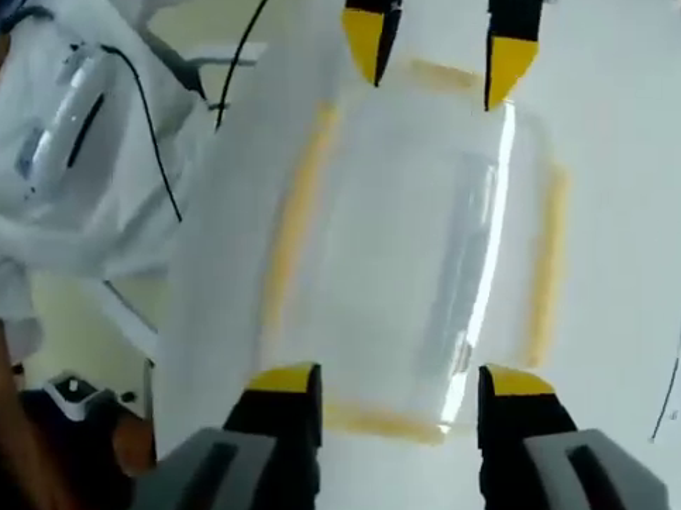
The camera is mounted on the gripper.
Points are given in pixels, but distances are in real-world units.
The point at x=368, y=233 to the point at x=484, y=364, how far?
13.4 cm
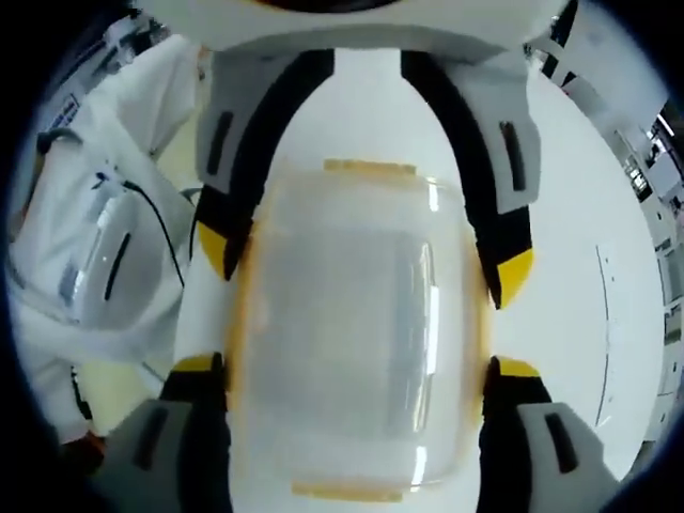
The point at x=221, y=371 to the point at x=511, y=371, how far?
13.5 cm
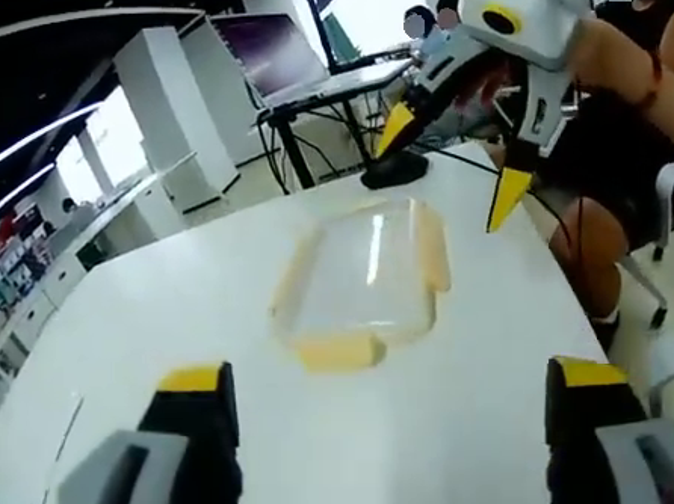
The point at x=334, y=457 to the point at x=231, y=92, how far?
479.1 cm
